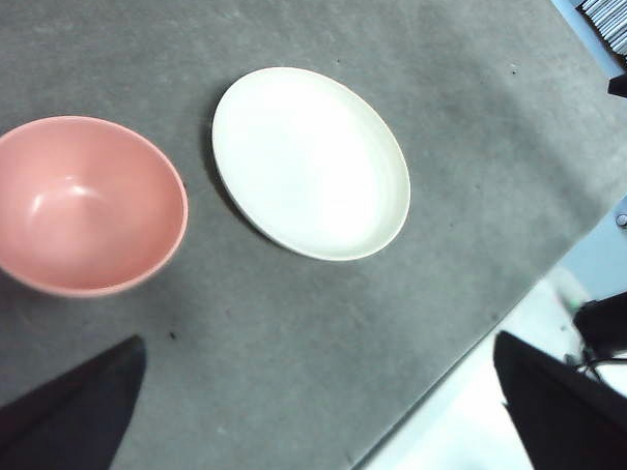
the spot at column 529, row 351 vs the spot at column 321, row 222, which is further away
A) the spot at column 529, row 351
B) the spot at column 321, row 222
Answer:
B
I need to know: is the spot at column 247, row 244 nearer the camera than the spot at column 310, row 86 is?
A) Yes
B) No
Answer:
A
Straight-line distance, the spot at column 310, row 86 to the spot at column 247, row 244?
A) 19 cm
B) 10 cm
Answer:
A
Tell me which of the spot at column 575, row 223 and the spot at column 280, row 76 sits nearer to the lens.
A) the spot at column 280, row 76
B) the spot at column 575, row 223
Answer:
A
How far is the spot at column 321, row 169 from me, looking through this camera?
A) 23 cm
B) 32 cm
C) 45 cm
D) 16 cm
Answer:
C
